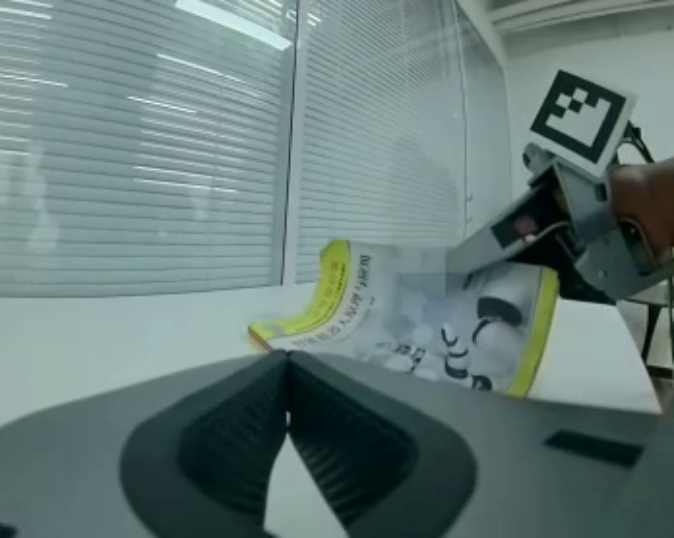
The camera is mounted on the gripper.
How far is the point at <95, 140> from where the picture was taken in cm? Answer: 31.3
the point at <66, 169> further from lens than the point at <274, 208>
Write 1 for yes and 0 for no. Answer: 0
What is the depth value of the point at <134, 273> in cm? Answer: 40.0
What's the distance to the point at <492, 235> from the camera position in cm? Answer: 22.2
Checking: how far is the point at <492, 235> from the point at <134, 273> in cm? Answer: 47.6
